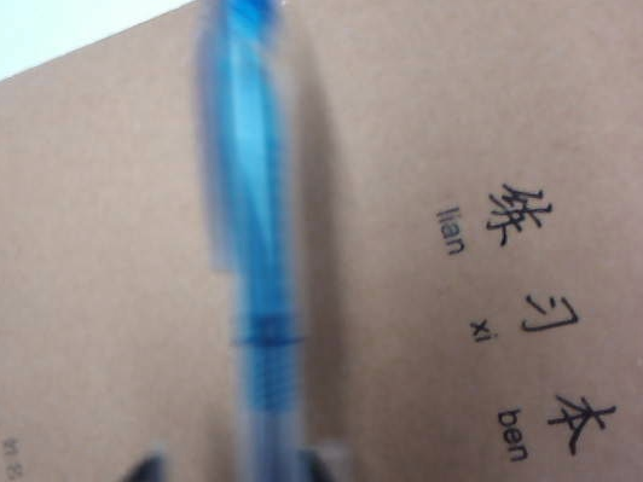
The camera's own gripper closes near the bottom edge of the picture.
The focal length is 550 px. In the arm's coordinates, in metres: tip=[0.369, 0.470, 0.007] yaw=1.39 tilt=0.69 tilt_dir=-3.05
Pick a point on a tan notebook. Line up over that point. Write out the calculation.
Tan notebook: pixel (61, 261)
Spot straight below the gripper: (265, 424)
Offset right in the image ~ -0.056 m
Offset up in the image ~ 0.038 m
Image right, in the arm's axes = (cos(yaw), sin(yaw)) = (cos(1.39), sin(1.39)) = (0.180, 0.984)
Image up, in the arm's axes = (-sin(yaw), cos(yaw)) = (-0.984, 0.180)
Move = offset right * image right + offset up * image up = -0.056 * (0.180, 0.984) + 0.038 * (-0.984, 0.180) = (-0.047, -0.048) m
Target = tip + move = (0.369, 0.470) + (-0.047, -0.048) = (0.322, 0.422) m
Distance to move = sqrt((-0.047)**2 + (-0.048)**2) = 0.067 m
Lined up to begin with (within 0.02 m)? 0.067 >= 0.02, so no
